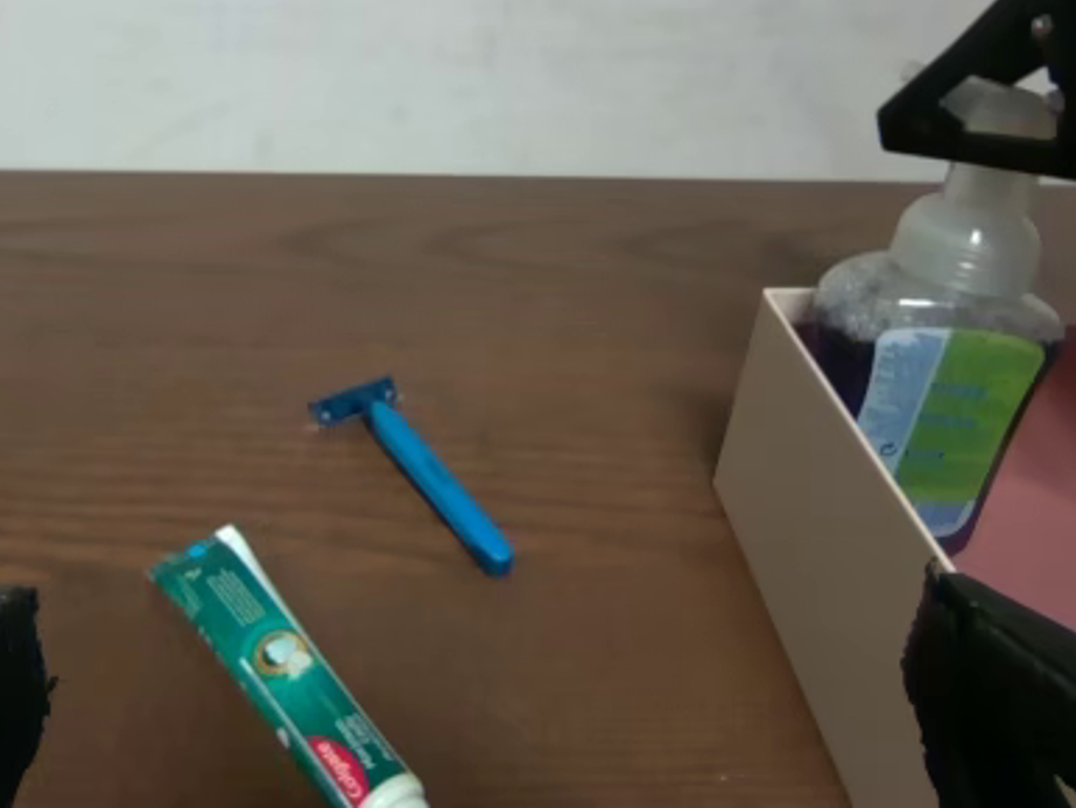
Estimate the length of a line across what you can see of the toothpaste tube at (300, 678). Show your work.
Actual size ≈ 2.2 cm
Endpoints: (259, 708), (325, 661)
Size in the image = √((325 − 259)² + (708 − 661)²) = 81 px
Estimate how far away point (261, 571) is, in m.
0.306
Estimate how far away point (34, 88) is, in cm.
57.0
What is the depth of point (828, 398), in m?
0.267
